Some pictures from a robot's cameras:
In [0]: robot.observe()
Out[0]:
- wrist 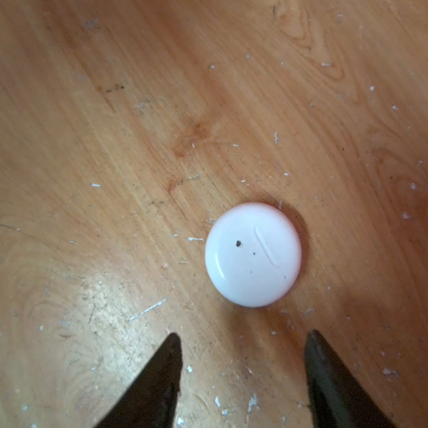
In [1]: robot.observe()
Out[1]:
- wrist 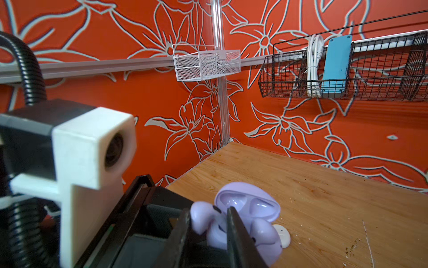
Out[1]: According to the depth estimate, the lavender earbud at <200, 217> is 3.5 inches from the camera.
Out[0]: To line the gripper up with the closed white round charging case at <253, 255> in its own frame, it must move 0.6 inches up.
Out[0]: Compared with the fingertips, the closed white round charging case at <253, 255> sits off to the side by 0.2 inches right.
